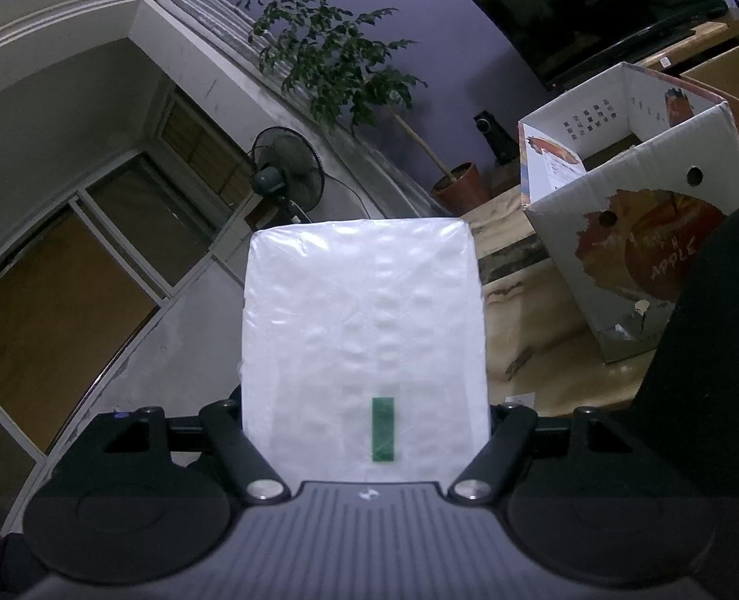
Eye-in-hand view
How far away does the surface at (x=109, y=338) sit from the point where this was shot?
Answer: ~220.2 cm
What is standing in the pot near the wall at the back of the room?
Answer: A leafy plant
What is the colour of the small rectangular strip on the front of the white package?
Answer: Green
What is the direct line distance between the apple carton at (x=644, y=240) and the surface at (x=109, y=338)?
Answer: ~302.9 cm
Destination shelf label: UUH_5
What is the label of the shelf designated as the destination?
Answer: The destination shelf label is UUH_5.
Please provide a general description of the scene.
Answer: The photo shows an indoor room seen at a tilt, with a dark gripper in the foreground and a white wrapped package between its jaws. An open cardboard box with an apple design rests on a wooden surface to the right. A fan and framed window panels are visible on the left.
